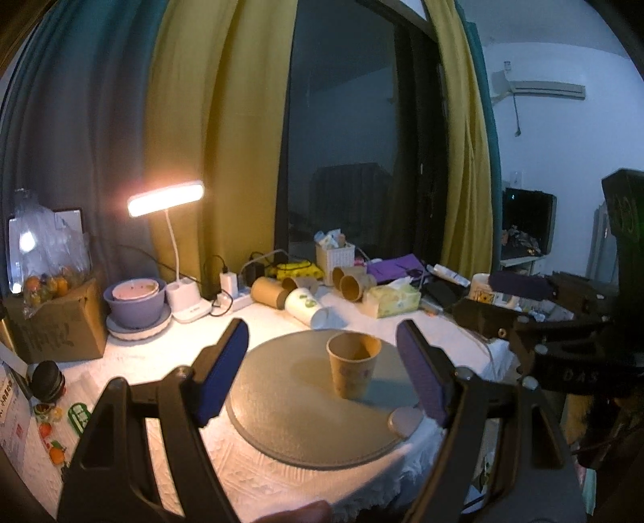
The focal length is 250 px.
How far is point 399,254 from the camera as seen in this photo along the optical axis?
4.382 feet

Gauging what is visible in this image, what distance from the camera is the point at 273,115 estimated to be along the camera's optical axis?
55.4cm

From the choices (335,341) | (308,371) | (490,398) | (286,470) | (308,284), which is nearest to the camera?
(490,398)

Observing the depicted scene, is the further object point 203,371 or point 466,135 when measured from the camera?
point 466,135

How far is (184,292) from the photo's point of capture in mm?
533

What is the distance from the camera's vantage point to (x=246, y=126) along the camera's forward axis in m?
0.534

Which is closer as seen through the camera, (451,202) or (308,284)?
(308,284)

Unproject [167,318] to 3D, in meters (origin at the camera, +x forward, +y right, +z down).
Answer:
(0.465, -0.344, 0.129)

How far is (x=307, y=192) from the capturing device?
2.817 ft

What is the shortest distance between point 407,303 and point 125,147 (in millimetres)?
756

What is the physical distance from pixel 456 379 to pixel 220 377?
0.087 m

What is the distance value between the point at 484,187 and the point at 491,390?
4.346ft

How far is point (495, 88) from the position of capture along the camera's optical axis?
54.45 inches

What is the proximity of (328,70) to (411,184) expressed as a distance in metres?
0.729

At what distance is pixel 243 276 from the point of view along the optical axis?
2.144 ft

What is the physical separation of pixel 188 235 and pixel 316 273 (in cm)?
38.2

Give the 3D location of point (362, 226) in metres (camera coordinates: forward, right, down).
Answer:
(1.126, 0.196, -0.159)

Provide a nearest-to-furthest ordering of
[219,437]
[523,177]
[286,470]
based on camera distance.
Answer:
[286,470] → [219,437] → [523,177]

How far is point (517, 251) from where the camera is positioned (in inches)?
47.04

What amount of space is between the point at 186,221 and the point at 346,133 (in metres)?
0.746

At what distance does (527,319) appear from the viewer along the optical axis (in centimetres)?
9.3

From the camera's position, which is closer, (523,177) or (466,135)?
(466,135)

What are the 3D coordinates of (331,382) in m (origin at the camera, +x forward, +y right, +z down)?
(0.353, 0.017, 0.192)
